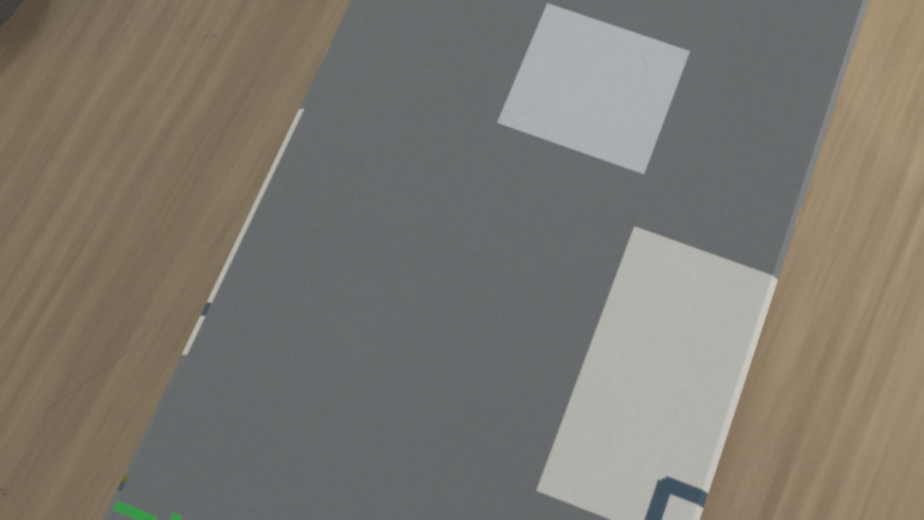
Which one is more distant from the lens: the surface at (x=813, y=44) or the surface at (x=30, y=473)?
The surface at (x=30, y=473).
Along the optical axis, what's the offset from the surface at (x=715, y=296) to the surface at (x=92, y=440)?
Approximately 229 millimeters.
How far apart, point to point, are the surface at (x=715, y=296) and the surface at (x=92, y=440)?
Approximately 270 millimeters.
What depth does the camera see the surface at (x=639, y=172) at?
Approximately 149 millimeters.
what depth is the surface at (x=725, y=243) at
Approximately 146 millimeters.
